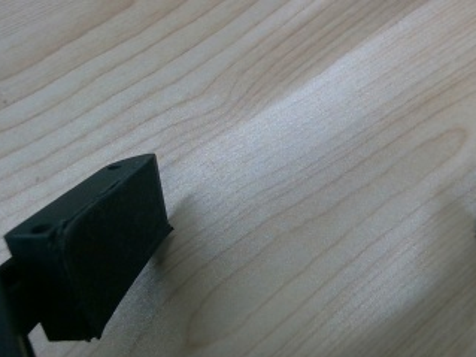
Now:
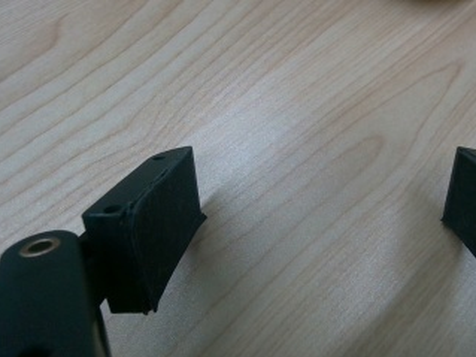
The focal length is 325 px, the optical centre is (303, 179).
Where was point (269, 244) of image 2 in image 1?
[344, 228]
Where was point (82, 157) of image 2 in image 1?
[157, 120]
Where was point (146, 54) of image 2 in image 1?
[224, 21]
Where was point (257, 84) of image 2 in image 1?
[337, 62]
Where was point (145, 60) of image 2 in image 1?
[223, 27]
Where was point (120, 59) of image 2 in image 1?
[197, 23]
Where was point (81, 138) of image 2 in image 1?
[156, 100]
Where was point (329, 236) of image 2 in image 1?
[406, 227]
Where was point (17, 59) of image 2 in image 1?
[96, 14]
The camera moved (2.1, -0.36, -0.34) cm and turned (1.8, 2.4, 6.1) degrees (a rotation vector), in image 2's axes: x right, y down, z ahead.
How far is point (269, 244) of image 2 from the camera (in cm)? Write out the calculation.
Same point in image 1: (344, 228)
Lens distortion: small
Without the rotation = (344, 228) rotated by (-1.8, -2.4, -6.1) degrees = (336, 234)
Disparity in x = 336 - 269 = 67 px
Pixels from centre = 336 - 303 = 33 px
Depth = (focal length × move right - pixels from centre × move ahead) / disparity = (325 × 2.1 - 33 × (-0.34)) / 67 = (682.5 - (-11.22)) / 67 = 693.72 / 67 = 10.4 cm
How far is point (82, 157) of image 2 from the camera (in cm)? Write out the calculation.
Same point in image 1: (157, 120)
Lens distortion: small
Without the rotation = (157, 120) rotated by (-1.8, -2.4, -6.1) degrees = (136, 146)
Disparity in x = 136 - 82 = 54 px
Pixels from centre = 136 - 303 = -167 px
Depth = (focal length × move right - pixels from centre × move ahead) / disparity = (325 × 2.1 - (-167) × (-0.34)) / 54 = (682.5 - 56.78) / 54 = 625.72 / 54 = 11.6 cm
